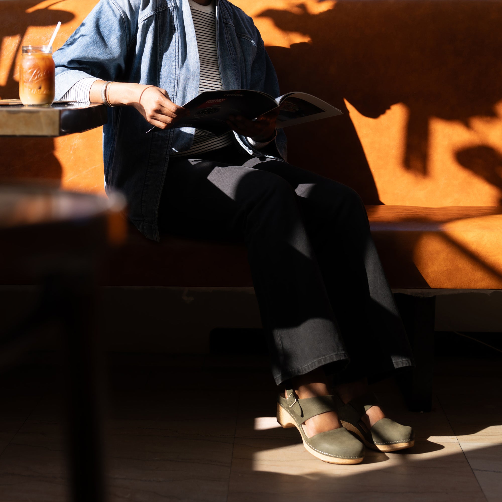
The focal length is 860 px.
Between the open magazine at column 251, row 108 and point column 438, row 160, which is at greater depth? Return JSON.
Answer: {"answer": "point column 438, row 160"}
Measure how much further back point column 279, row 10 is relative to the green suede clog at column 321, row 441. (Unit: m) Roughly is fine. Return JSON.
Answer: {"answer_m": 0.7}
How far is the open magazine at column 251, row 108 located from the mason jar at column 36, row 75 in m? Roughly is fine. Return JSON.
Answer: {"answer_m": 0.5}
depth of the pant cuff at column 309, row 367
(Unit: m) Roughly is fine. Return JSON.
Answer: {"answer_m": 1.8}
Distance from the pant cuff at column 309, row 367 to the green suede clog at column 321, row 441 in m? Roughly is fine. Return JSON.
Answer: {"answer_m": 0.2}
